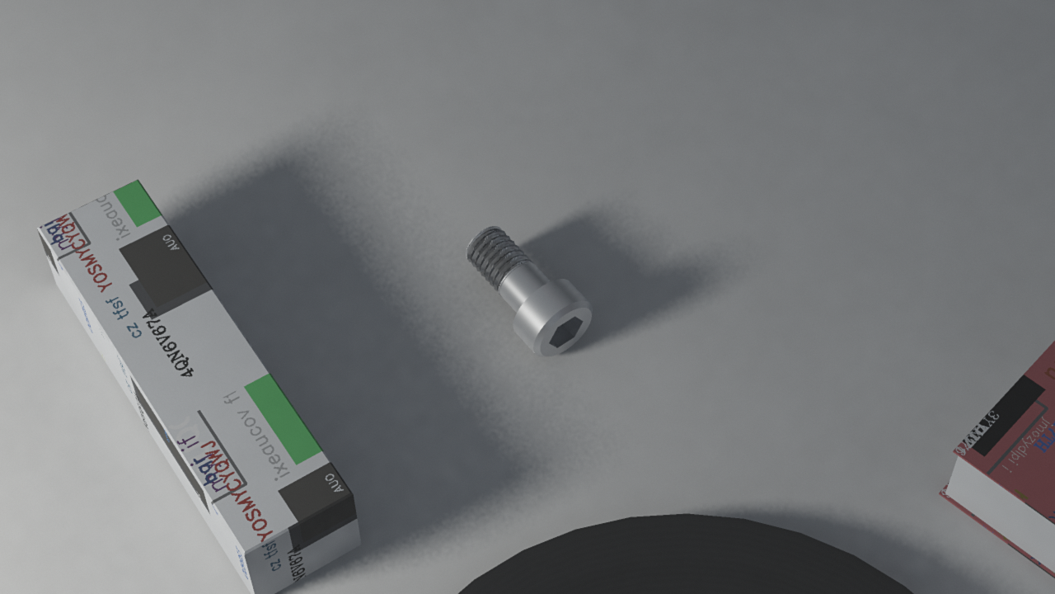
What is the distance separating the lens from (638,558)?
76.0 centimetres

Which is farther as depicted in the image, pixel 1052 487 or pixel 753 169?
pixel 753 169

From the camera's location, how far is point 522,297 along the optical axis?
0.82m

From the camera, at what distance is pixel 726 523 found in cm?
76.6

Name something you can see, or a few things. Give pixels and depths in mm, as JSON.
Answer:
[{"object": "box", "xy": [201, 390], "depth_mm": 770}]

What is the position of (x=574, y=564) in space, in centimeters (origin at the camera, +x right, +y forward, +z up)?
(1.8, 75.8, -10.3)

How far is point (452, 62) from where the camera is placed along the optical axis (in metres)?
0.92

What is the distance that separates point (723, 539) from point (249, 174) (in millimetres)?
277

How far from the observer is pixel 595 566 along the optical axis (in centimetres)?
75.8

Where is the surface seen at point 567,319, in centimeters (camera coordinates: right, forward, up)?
(1.6, 80.9, -0.9)

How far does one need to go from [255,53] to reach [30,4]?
114 millimetres

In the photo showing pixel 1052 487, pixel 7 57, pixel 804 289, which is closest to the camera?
pixel 1052 487

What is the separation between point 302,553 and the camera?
2.476 ft

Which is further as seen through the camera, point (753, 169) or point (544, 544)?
point (753, 169)

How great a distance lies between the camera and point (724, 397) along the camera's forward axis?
0.82m

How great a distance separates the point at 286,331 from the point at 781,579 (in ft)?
0.77

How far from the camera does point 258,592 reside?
0.76m

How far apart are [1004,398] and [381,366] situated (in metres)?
0.25
